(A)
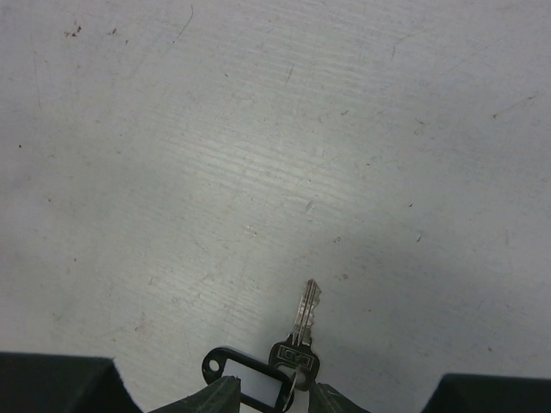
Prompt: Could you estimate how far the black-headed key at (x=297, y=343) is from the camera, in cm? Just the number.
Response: 15.9

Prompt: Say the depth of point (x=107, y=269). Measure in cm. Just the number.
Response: 17.9

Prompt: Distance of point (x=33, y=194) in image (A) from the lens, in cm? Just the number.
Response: 18.9

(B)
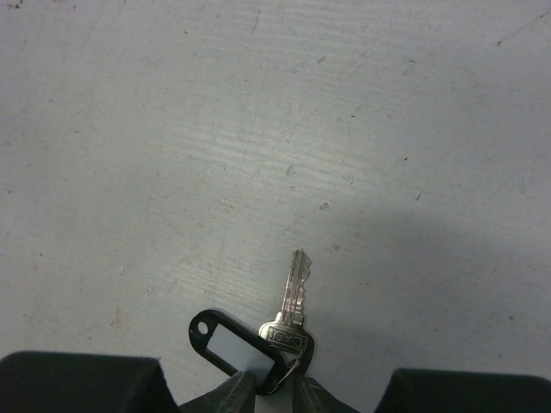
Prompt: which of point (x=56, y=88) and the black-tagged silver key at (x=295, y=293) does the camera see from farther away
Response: point (x=56, y=88)

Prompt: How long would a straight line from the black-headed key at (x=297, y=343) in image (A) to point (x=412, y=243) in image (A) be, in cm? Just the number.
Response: 7.0

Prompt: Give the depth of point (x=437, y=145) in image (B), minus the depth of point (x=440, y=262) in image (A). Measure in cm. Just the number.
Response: -2.3

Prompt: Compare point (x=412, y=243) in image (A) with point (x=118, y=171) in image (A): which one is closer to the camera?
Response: point (x=412, y=243) in image (A)

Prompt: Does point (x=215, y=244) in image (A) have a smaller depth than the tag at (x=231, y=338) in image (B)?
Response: No.

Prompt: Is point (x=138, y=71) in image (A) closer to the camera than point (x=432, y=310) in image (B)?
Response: No.

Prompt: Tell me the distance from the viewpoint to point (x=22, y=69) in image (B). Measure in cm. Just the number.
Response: 16.9

